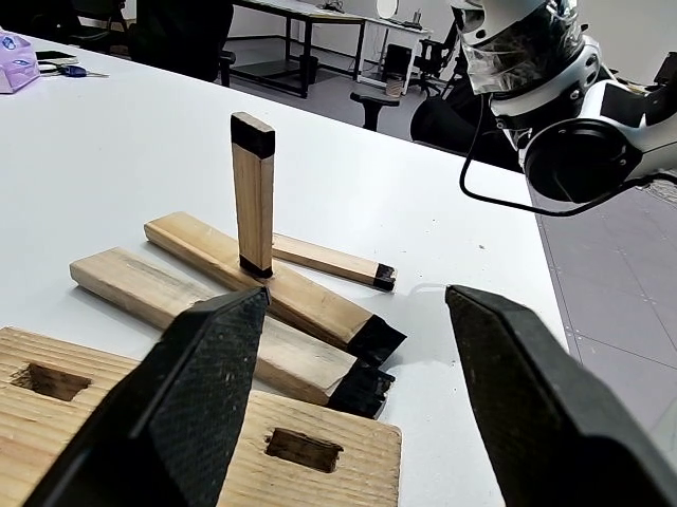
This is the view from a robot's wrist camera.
What width must the gripper clear to close on the short crossbar near <254, 194>?
[A] 0.026 m
[B] 0.053 m
[C] 0.013 m
-> A
Longest side of the short crossbar near <254, 194> — how long?
[A] 0.113 m
[B] 0.055 m
-> A
